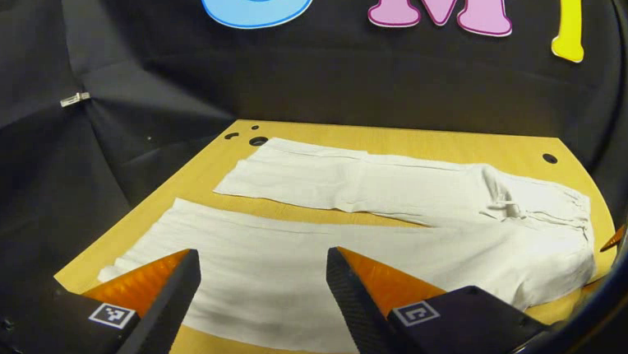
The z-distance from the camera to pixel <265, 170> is 60.8 cm.
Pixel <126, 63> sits 60.7 cm from the camera.
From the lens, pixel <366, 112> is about 68.0 cm away.
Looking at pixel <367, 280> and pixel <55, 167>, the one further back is pixel <55, 167>.
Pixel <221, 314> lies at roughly 30.4 cm from the camera.
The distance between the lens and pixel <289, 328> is 29.4 cm.
